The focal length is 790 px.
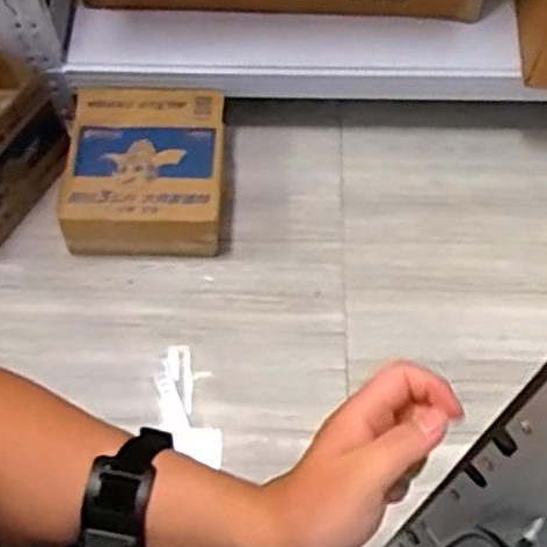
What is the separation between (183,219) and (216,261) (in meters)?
0.100

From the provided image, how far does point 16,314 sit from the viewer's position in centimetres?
105.4

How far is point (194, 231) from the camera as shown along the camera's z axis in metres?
1.036

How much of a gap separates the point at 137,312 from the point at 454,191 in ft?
1.588

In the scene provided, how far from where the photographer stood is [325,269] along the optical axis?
1.089m

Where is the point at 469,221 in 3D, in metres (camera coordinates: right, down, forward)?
(0.281, -0.074, 1.129)

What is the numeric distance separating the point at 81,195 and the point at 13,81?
19.0 cm

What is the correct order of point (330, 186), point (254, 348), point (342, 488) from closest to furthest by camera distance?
point (342, 488) → point (254, 348) → point (330, 186)

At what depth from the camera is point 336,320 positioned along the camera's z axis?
3.457 ft

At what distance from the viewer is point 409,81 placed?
107.5cm

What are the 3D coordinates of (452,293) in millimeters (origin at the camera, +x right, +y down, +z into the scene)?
(245, 28, 1082)

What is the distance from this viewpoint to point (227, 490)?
46.5cm

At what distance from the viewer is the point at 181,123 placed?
108.0 cm

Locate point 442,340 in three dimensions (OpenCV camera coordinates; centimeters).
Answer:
(22.3, 8.8, 105.2)

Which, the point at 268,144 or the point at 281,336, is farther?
the point at 268,144

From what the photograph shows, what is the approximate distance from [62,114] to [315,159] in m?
0.371

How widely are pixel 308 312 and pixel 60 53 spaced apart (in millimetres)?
480

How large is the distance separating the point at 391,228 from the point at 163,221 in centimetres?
32.2

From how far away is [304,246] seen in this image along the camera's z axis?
3.637 ft

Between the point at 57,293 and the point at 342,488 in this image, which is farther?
the point at 57,293

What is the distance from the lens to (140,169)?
1.051 m

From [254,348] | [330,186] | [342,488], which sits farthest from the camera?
[330,186]

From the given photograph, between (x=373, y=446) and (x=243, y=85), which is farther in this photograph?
(x=243, y=85)
